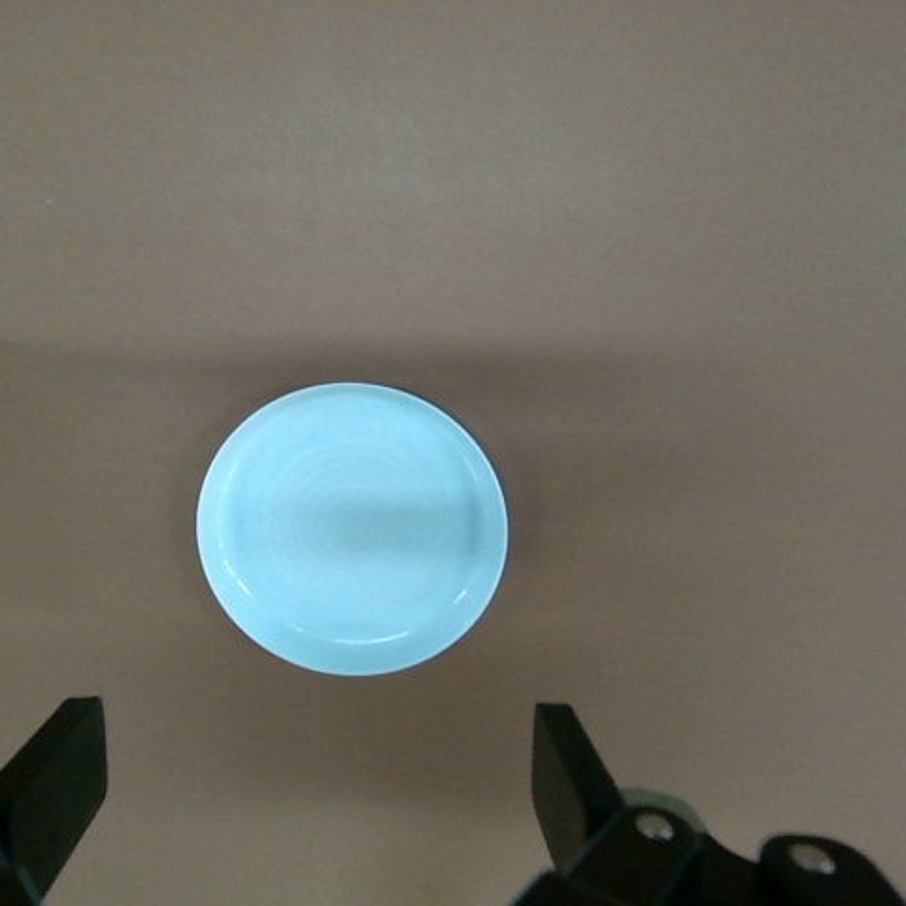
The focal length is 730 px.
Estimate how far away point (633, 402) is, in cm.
42.3
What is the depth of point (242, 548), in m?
0.454
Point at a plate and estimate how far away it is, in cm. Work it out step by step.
Position in the image: (353, 527)
Edges: (195, 529), (508, 529)
Apparent span = 508 - 195 = 313 px
Physical span ~ 18.9 cm
Depth = focal length * physical span / apparent span = 730 * 18.9 / 313 = 44.1 cm
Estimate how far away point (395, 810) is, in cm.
50.2
